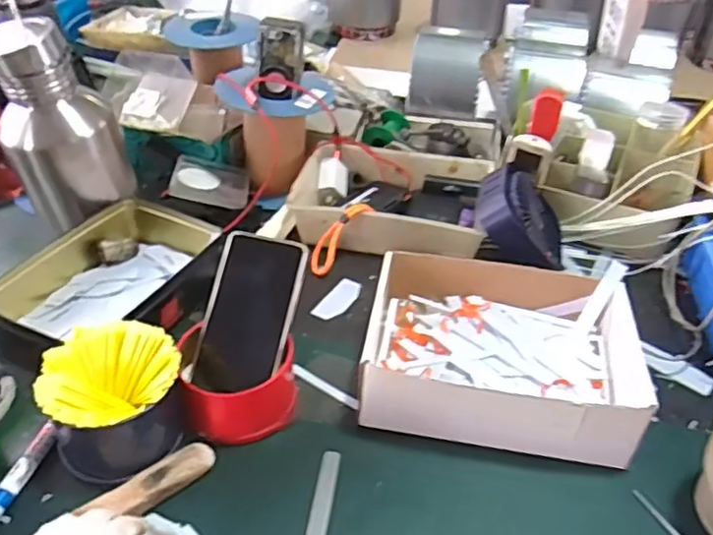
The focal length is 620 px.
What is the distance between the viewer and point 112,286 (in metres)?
0.68

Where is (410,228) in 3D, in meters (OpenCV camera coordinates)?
(0.066, -0.047, 0.756)

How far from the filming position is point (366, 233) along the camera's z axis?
2.501ft

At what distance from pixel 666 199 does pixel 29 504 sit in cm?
77.0

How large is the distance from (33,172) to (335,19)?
35.79 inches

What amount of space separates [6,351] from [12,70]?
28.3 cm

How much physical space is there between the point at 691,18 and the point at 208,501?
4.542 ft

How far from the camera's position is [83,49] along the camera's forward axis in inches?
48.11

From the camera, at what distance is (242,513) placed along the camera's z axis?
49.9 cm

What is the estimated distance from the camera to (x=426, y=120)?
1.00 m

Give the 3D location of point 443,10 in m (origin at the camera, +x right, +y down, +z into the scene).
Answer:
(0.185, -0.549, 1.329)

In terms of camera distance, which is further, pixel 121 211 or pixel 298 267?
pixel 121 211

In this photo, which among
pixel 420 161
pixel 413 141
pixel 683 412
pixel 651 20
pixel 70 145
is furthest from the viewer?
pixel 651 20

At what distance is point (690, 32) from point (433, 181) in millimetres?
876

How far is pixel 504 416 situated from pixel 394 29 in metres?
1.12

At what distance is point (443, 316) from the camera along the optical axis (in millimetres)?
648

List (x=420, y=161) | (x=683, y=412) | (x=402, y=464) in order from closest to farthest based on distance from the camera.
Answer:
(x=402, y=464), (x=683, y=412), (x=420, y=161)

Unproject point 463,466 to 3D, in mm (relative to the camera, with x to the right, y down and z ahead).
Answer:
(94, 174, 544)

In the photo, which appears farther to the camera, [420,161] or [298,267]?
[420,161]

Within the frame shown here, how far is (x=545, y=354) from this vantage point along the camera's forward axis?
0.62 m

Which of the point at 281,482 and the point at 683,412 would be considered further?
the point at 683,412

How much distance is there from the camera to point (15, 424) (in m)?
0.55

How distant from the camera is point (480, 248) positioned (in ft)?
2.43
